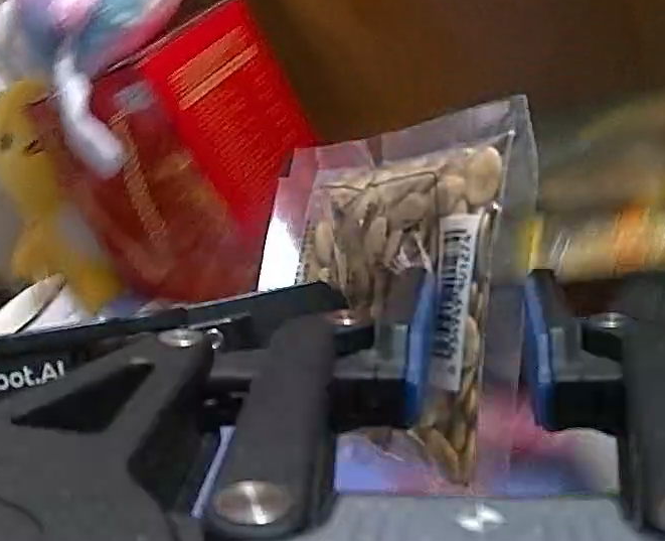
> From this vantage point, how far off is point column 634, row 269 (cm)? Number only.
21.9
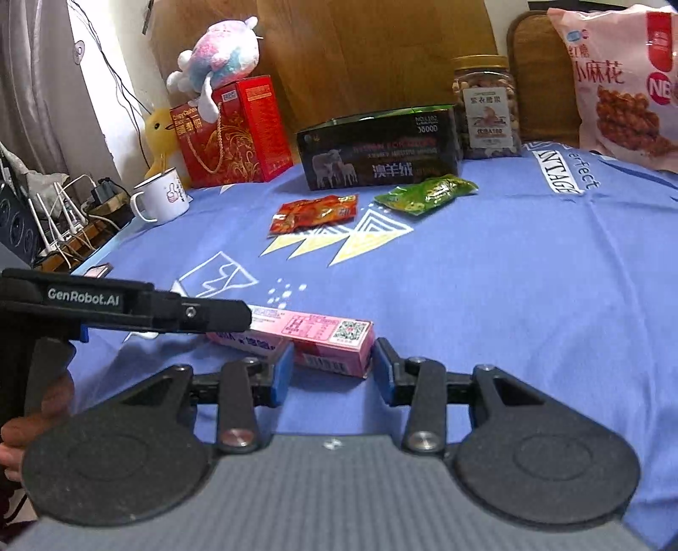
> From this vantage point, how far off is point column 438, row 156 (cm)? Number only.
32.1
